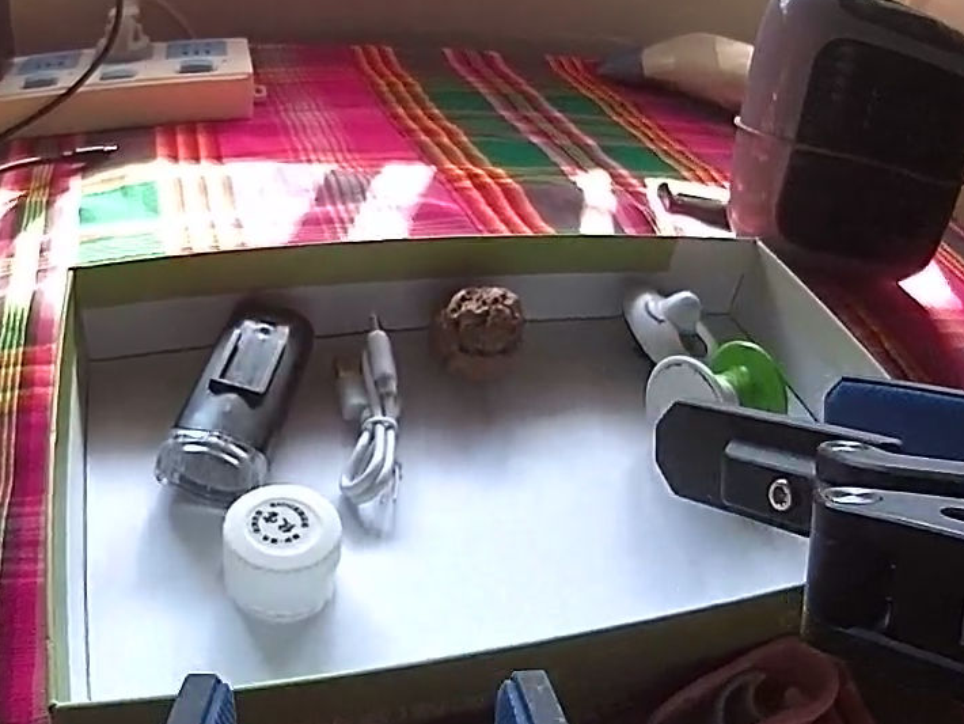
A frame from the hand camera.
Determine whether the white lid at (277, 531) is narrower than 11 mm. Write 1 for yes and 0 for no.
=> 0
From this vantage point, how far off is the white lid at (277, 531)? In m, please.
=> ~0.184 m.
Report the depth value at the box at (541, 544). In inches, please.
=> ~8.4 in.
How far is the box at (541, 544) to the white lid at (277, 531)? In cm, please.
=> ~7.1 cm.
